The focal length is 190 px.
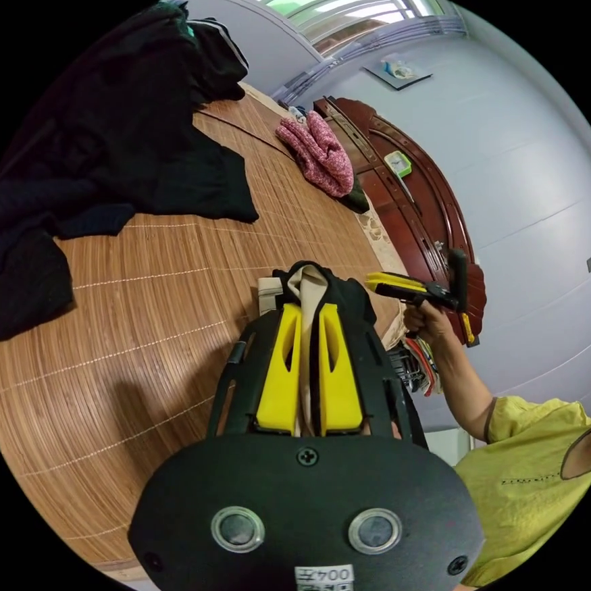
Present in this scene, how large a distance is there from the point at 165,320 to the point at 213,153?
32.4cm

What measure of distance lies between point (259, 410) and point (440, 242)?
145.3 centimetres

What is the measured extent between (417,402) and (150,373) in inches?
70.48

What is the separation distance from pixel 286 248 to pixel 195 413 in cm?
31.7

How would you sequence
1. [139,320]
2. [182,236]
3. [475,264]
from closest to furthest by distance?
[139,320]
[182,236]
[475,264]

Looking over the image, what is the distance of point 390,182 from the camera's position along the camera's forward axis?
1.074 meters

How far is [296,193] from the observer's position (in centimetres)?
52.7

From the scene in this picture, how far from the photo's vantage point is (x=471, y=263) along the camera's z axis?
0.934m

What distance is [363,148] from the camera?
44.95 inches

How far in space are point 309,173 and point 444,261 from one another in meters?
1.003

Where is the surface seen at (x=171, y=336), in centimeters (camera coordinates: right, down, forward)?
(-12.5, 3.8, 16.6)

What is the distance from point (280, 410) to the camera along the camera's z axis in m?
0.062

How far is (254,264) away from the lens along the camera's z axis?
0.967 feet

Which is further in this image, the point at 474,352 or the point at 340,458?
the point at 474,352

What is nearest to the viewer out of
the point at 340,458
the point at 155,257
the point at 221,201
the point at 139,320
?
the point at 340,458

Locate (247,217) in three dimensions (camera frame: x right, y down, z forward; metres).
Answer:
(-0.083, -0.134, 0.310)

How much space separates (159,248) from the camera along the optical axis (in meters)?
0.189

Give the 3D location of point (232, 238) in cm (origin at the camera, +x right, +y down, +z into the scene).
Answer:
(-9.9, -9.0, 28.2)

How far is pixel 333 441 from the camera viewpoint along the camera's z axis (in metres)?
0.046

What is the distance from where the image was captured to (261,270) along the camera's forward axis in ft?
0.987

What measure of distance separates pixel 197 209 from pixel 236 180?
13.0 cm

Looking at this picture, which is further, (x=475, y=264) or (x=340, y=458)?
(x=475, y=264)
